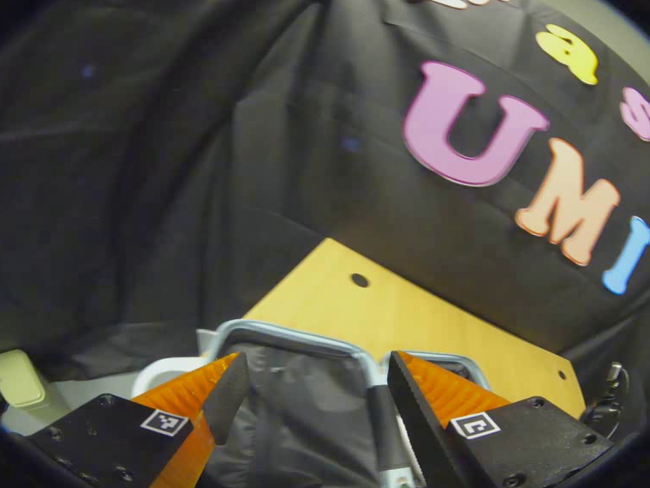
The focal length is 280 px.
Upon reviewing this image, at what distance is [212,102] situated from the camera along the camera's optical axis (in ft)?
1.754

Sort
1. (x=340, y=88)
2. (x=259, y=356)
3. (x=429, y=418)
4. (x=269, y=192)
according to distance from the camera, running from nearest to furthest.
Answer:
(x=429, y=418), (x=259, y=356), (x=340, y=88), (x=269, y=192)

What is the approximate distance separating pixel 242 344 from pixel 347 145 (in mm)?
559

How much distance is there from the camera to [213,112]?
0.558 meters

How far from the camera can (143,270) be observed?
2.112ft

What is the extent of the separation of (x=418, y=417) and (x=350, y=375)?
0.928ft

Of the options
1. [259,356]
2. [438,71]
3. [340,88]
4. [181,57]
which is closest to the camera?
[259,356]

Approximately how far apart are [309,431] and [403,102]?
2.362ft

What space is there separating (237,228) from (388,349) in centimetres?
59.0

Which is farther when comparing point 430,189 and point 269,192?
point 269,192

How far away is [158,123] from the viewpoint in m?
0.448

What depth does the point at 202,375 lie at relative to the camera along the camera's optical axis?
102mm

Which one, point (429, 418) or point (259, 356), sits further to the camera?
point (259, 356)

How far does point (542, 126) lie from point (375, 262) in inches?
24.75

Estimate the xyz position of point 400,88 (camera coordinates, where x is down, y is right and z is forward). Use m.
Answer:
(-0.417, 0.178, 0.536)

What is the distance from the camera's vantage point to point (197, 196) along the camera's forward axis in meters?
0.686

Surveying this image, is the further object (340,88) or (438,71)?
(340,88)

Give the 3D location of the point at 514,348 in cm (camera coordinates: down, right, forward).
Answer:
(35.2, 56.1, 61.6)

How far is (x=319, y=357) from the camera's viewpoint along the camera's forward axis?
34.4cm

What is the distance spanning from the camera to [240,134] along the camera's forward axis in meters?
0.659

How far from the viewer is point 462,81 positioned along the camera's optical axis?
0.477 metres

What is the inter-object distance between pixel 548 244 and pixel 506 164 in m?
0.279

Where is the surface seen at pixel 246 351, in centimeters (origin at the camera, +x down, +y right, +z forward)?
(15.5, -10.1, 31.6)
